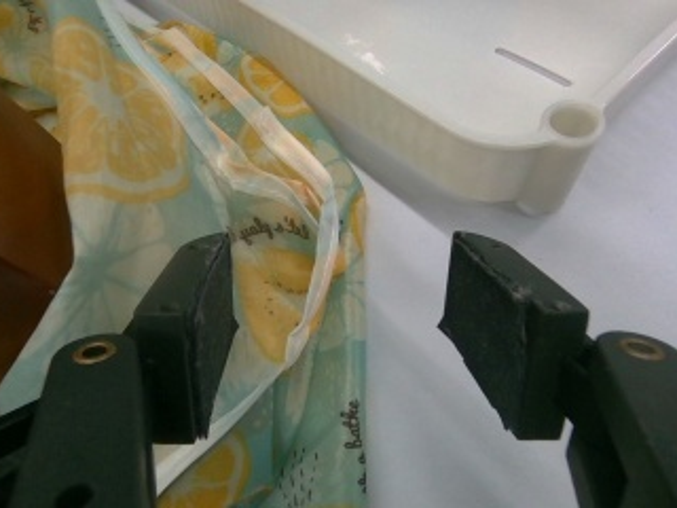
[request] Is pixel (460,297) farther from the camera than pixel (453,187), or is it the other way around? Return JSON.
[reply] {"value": "pixel (453,187)"}
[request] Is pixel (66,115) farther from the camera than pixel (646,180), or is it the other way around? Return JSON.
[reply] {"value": "pixel (646,180)"}
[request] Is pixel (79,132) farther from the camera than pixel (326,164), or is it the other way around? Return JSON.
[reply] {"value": "pixel (326,164)"}
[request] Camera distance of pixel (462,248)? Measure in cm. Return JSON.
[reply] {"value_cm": 9.2}
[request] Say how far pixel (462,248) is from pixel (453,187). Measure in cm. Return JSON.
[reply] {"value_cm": 7.8}
